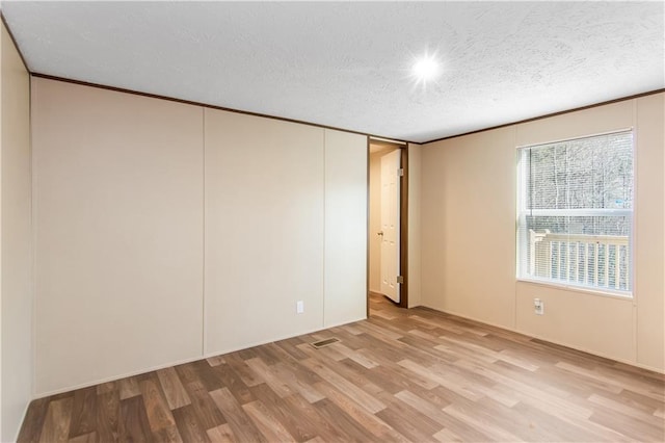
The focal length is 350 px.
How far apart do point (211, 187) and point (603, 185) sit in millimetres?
3589

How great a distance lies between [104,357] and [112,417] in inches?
23.6

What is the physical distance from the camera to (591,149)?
129 inches

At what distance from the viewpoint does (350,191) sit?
420 cm

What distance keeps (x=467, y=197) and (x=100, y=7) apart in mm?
3910

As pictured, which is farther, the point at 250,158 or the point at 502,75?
the point at 250,158

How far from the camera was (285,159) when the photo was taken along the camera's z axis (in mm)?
3633

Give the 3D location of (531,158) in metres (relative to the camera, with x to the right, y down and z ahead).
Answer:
(2.15, -0.68, 3.77)

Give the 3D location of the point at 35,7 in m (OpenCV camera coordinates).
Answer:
(-1.44, -1.03, 1.69)

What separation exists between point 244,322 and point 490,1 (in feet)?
10.2

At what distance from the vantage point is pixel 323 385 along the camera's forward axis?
2.68 m

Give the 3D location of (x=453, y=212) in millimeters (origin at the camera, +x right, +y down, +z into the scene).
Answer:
(1562, -114, 4500)

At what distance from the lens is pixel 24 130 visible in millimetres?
2229

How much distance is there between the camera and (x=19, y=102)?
208 centimetres

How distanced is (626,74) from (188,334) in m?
3.97

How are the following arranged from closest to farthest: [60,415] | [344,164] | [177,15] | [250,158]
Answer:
[177,15], [60,415], [250,158], [344,164]

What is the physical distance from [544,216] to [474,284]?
3.72 feet

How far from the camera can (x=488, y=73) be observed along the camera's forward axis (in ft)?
8.00

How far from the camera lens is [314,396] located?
8.23 ft

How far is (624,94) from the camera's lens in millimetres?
2895

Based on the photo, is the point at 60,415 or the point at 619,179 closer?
the point at 60,415

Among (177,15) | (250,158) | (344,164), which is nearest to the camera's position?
(177,15)

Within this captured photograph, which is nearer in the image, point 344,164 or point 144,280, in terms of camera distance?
point 144,280
